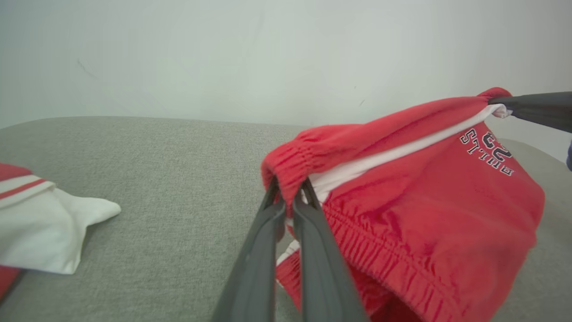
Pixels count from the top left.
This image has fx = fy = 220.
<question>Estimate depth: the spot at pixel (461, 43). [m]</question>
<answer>Approximately 0.491m</answer>
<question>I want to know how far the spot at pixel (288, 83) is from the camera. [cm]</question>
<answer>Approximately 46.0cm</answer>
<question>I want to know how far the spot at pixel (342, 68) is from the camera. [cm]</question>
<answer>Approximately 46.9cm</answer>
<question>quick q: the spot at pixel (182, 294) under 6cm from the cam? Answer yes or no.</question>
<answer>No</answer>
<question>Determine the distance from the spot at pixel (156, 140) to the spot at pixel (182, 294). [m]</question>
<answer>Approximately 0.179m</answer>
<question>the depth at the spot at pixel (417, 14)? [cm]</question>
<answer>Approximately 43.7cm</answer>
